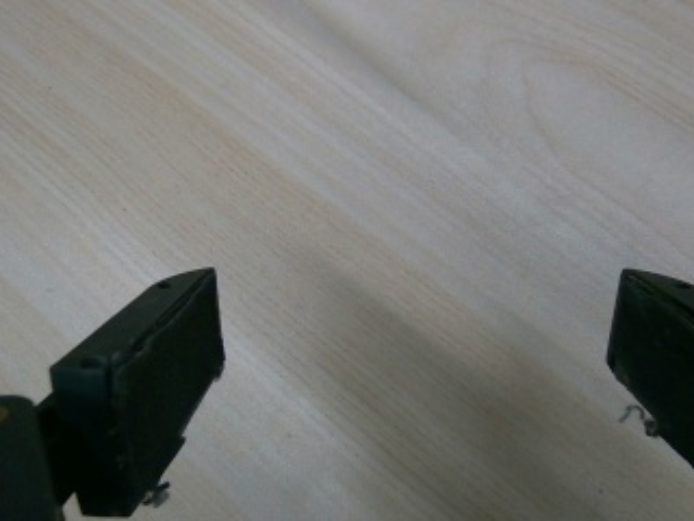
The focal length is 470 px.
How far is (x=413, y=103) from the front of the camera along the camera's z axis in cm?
14.2

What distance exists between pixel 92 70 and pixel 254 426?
13.0 cm

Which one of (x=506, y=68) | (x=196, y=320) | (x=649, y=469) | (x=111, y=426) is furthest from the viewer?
(x=506, y=68)

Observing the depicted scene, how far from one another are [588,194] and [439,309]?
0.174ft

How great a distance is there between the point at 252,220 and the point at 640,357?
0.106 m

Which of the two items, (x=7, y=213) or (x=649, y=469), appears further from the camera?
(x=7, y=213)

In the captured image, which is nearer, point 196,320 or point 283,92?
point 196,320

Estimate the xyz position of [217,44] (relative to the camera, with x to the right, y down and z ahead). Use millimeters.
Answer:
(-42, -71, 157)

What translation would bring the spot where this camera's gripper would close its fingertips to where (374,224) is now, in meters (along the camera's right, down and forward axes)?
(-0.007, -0.017, 0.025)

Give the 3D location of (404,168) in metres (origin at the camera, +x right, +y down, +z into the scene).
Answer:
(0.017, -0.027, 0.139)

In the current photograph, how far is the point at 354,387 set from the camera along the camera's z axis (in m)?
0.130

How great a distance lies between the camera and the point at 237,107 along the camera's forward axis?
15.2cm

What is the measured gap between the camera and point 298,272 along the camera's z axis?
138 mm

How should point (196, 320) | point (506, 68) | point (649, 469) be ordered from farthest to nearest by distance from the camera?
point (506, 68) → point (649, 469) → point (196, 320)

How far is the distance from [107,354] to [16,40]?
0.163 meters

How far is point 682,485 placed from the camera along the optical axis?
4.38 inches

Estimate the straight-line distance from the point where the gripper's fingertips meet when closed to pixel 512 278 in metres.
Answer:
0.034

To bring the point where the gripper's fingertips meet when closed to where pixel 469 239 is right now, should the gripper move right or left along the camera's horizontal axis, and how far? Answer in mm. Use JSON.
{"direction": "right", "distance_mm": 19}

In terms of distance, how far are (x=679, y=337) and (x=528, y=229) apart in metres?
0.063

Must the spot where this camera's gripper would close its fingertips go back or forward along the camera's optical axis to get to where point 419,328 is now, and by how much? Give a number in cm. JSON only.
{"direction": "forward", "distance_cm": 1.8}

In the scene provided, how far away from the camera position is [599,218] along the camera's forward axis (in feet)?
0.415

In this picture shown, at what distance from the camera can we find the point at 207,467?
13.2 cm

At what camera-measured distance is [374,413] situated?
0.418 feet

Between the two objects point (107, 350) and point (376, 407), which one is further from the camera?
point (376, 407)

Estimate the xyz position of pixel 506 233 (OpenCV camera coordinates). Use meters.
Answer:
(0.045, -0.008, 0.130)

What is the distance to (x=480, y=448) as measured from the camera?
4.77 inches

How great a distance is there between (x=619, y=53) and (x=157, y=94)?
0.474ft
